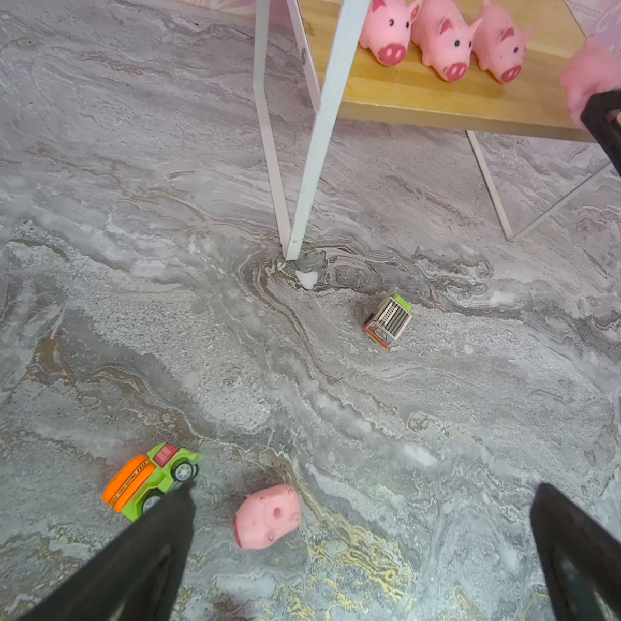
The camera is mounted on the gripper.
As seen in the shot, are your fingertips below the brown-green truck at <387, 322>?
yes

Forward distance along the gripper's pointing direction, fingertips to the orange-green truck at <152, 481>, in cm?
8.5 centimeters

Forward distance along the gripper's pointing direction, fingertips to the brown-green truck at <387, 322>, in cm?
19.8 centimeters

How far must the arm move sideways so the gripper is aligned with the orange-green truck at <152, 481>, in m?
left by 0.131 meters

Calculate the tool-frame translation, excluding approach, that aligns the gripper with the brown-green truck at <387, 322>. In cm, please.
right by 2.1 centimeters / down by 5.9 centimeters

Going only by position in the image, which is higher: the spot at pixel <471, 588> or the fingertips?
the fingertips

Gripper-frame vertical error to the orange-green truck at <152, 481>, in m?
down by 0.101 meters

